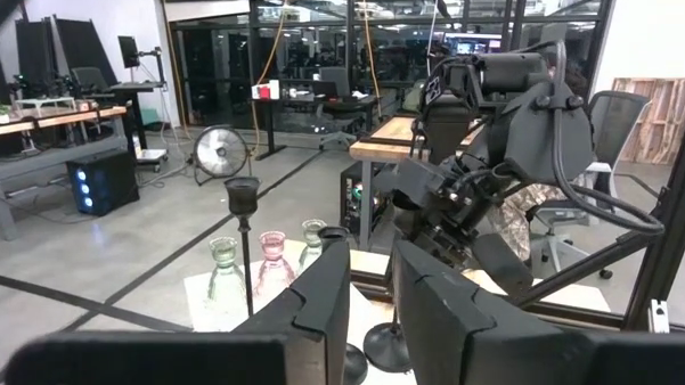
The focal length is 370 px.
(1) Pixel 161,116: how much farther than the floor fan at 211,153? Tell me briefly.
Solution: Looks like 129 cm.
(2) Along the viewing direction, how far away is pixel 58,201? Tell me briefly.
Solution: Somewhere near 345 cm.
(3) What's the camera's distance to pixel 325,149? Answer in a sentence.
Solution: It's roughly 507 cm from the lens.
